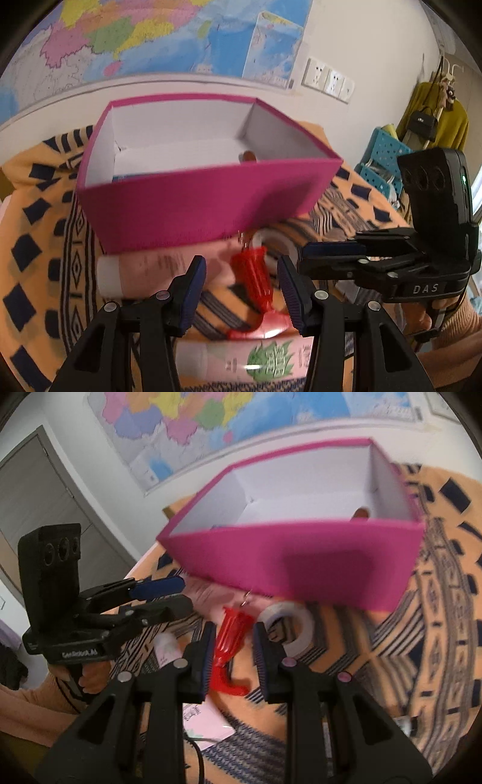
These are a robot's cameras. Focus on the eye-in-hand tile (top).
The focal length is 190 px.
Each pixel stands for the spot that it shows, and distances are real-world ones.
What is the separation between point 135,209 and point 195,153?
0.23 m

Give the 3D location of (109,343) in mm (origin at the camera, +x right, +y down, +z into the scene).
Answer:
(-48, 48, 42)

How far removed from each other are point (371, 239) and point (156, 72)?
1.368 feet

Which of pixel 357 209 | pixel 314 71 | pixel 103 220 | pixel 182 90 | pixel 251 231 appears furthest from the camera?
pixel 314 71

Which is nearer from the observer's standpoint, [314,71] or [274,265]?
[274,265]

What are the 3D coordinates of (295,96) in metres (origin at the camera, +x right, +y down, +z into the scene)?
(0.145, -0.312, 0.415)

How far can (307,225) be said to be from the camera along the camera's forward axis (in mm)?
261

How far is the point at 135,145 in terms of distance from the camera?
293mm

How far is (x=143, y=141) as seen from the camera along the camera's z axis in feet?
0.97

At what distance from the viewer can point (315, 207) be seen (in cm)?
30.0

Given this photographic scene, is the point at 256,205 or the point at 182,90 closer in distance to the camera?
the point at 256,205

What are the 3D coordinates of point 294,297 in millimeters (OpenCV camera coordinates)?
(25, 41, 79)

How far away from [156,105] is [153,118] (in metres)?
0.02

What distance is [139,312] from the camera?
0.07m

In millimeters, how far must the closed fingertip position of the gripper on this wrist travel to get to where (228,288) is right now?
61

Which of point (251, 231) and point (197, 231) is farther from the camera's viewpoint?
point (251, 231)

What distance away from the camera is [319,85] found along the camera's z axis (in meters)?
0.41

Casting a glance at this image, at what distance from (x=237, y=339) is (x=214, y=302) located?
0.04 meters

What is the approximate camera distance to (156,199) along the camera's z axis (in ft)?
0.41

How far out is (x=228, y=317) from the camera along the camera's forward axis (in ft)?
0.50

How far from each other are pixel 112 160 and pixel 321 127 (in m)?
0.59

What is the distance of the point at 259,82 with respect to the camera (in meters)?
0.35

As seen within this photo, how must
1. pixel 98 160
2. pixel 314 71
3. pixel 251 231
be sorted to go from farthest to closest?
pixel 314 71
pixel 251 231
pixel 98 160

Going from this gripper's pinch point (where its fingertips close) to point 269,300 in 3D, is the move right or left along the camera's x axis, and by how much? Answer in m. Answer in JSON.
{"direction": "right", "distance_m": 0.025}

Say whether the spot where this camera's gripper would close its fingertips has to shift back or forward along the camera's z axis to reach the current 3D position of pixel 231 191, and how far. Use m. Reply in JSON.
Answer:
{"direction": "forward", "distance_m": 0.027}

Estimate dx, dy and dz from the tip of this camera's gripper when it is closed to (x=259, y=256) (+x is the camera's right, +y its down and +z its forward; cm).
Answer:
(1.6, 0.6, 3.6)

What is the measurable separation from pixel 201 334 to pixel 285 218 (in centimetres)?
18.5
